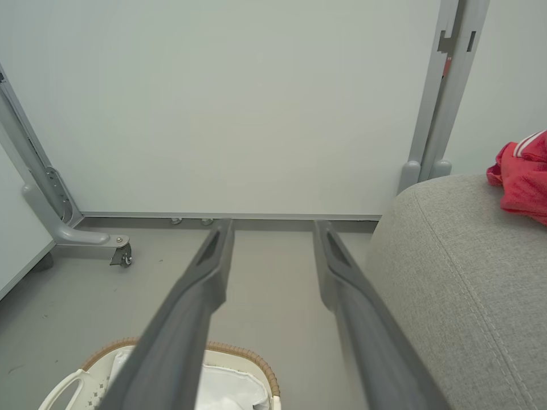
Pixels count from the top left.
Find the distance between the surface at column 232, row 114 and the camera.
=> 678 mm
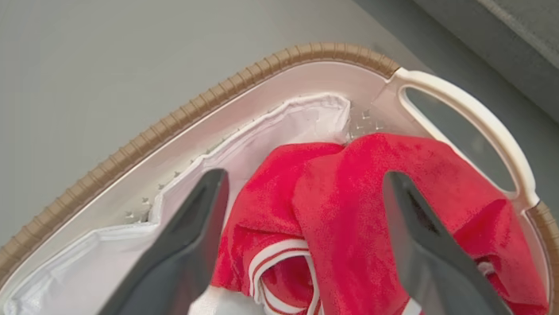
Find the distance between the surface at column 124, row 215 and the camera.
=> 258 mm
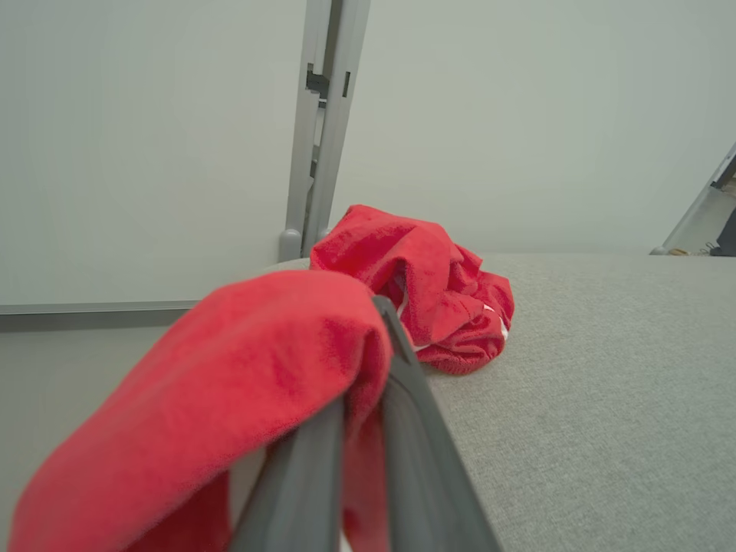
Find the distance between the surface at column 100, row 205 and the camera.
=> 575 mm
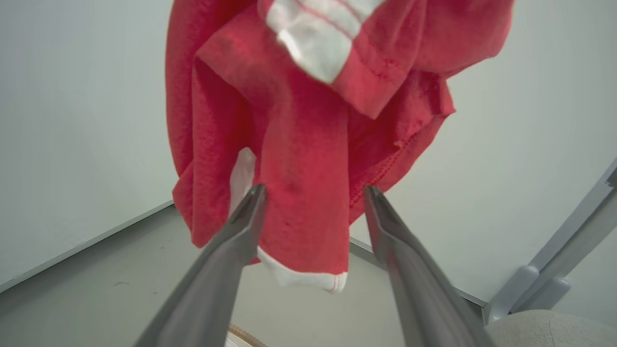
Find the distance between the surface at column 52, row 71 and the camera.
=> 428 mm
